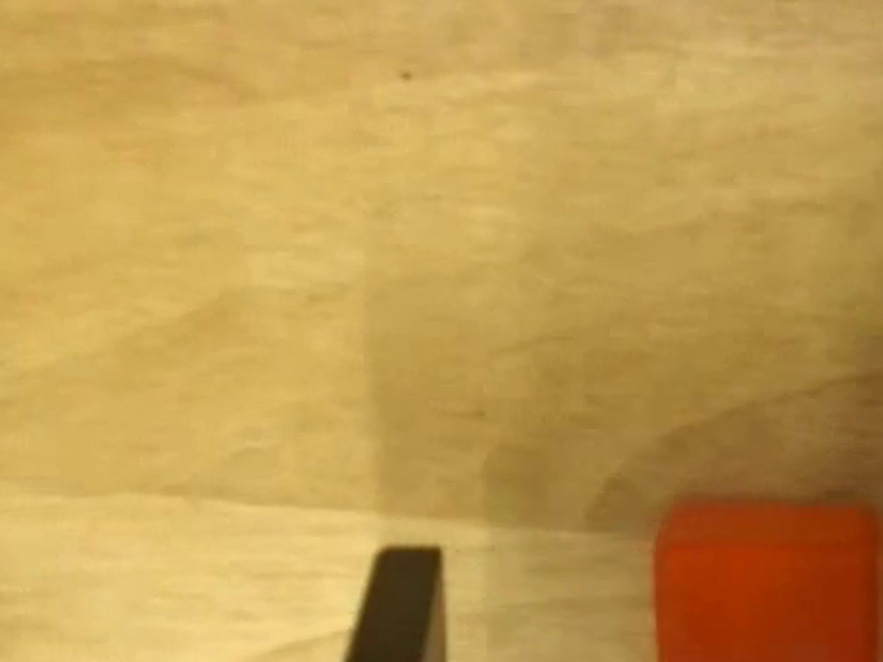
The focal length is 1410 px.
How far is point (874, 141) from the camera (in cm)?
16.8
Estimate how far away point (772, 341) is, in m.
0.18
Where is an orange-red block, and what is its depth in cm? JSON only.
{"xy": [762, 564], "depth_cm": 17.3}
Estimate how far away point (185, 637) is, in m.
0.21
